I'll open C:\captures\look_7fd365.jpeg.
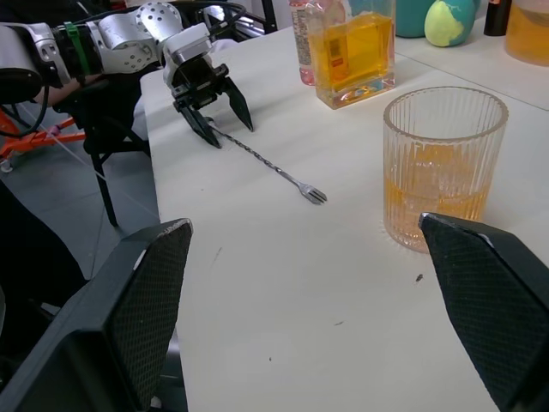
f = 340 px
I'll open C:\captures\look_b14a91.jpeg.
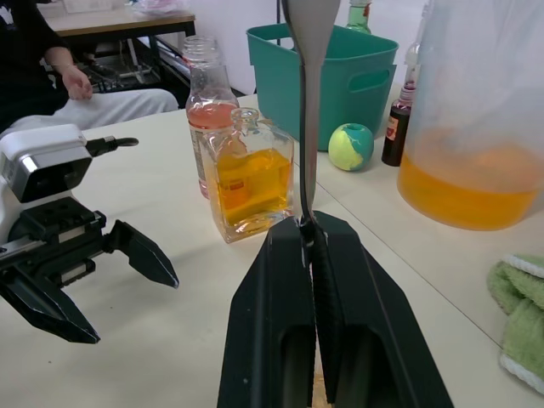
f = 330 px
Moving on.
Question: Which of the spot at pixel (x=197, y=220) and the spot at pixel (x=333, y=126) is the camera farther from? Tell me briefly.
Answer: The spot at pixel (x=333, y=126) is more distant.

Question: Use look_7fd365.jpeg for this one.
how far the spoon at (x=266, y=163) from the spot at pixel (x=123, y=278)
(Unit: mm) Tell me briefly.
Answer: roughly 306 millimeters

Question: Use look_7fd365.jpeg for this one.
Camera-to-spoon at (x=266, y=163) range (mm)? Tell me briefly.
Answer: I'd estimate 364 millimeters.

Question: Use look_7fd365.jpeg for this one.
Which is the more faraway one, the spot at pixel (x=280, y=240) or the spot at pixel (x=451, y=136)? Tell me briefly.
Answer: The spot at pixel (x=280, y=240).

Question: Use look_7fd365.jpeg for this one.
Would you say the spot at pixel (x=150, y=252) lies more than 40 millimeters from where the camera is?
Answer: Yes.

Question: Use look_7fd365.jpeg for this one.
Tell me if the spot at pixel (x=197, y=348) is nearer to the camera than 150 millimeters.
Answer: No.

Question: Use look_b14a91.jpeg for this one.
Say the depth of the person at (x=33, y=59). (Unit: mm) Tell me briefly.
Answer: The camera is 1037 millimeters from the person at (x=33, y=59).

